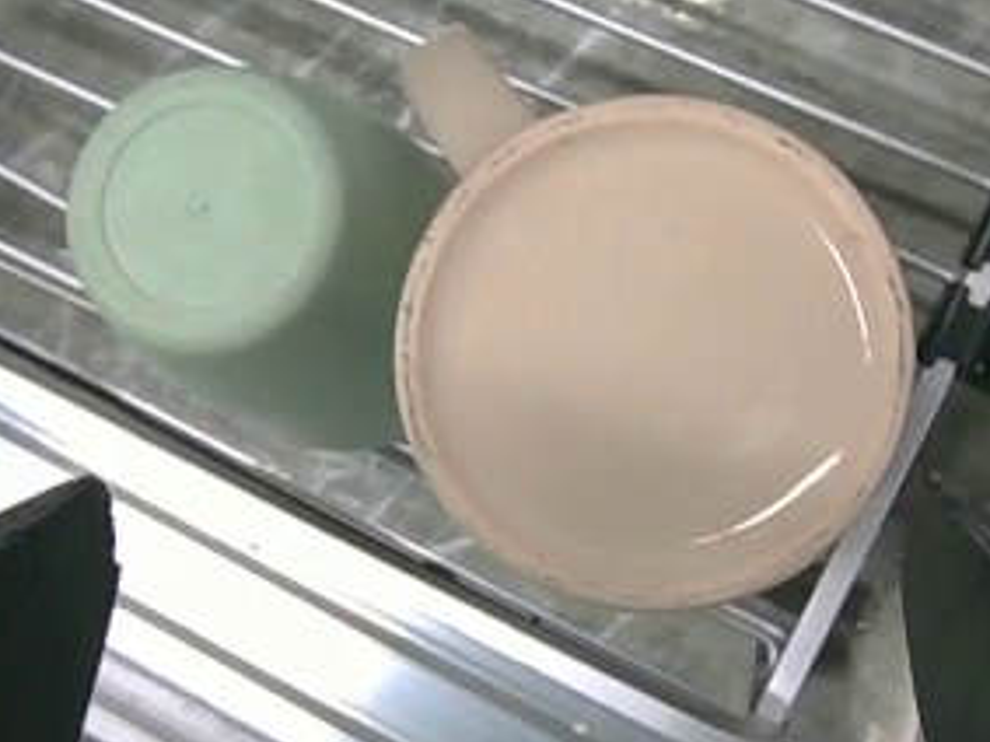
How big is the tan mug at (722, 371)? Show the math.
Actual size ≈ 7.4 cm
Opposite edges: (408, 282), (899, 422)
Size in pixels = √((899 - 408)² + (422 - 282)²) = 511 px
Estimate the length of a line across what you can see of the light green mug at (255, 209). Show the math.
Actual size ≈ 6.2 cm
Opposite edges: (218, 404), (281, 77)
Size in pixels = √((281 - 218)² + (404 - 77)²) = 333 px
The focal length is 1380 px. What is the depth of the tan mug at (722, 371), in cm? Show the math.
Distance from the camera = focal length · actual size / size in pixels = 1380 · 7.4 / 511 = 20.0 cm
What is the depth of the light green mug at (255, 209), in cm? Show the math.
Distance from the camera = focal length · actual size / size in pixels = 1380 · 6.2 / 333 = 25.7 cm
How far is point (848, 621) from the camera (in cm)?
37.0
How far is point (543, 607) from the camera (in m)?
0.389
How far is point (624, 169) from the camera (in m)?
0.198
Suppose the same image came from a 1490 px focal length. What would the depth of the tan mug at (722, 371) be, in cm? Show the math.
Distance from the camera = focal length · actual size / size in pixels = 1490 · 7.4 / 511 = 21.6 cm
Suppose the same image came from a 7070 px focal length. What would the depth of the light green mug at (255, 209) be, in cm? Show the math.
Distance from the camera = focal length · actual size / size in pixels = 7070 · 6.2 / 333 = 131.6 cm
